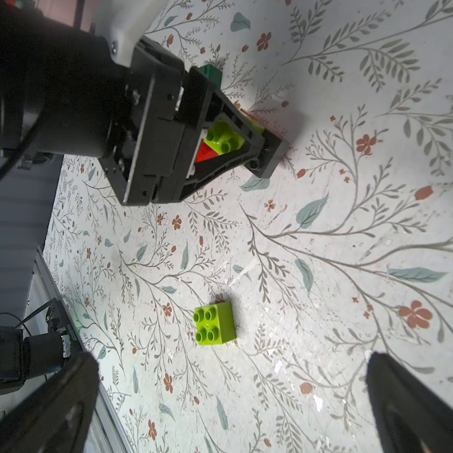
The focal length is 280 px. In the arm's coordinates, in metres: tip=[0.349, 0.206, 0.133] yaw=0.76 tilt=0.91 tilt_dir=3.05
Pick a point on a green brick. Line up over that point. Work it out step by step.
Green brick: pixel (213, 318)
Spot straight below the gripper: (357, 318)
Gap right in the picture ≈ -0.120 m
Gap up in the picture ≈ -0.012 m
Picture right, in the arm's axes = (cos(yaw), sin(yaw)) = (cos(0.76), sin(0.76)) = (0.725, 0.689)
Picture up, in the arm's axes = (-sin(yaw), cos(yaw)) = (-0.689, 0.725)
Move = gap right × picture right + gap up × picture up = -0.120 × (0.725, 0.689) + (-0.012) × (-0.689, 0.725) = (-0.079, -0.091) m
Goal = tip + move = (0.349, 0.206) + (-0.079, -0.091) = (0.270, 0.115) m
Distance to move = √((-0.079)² + (-0.091)²) = 0.121 m
Lined up already (within 0.02 m)? 0.121 ≥ 0.02, so no
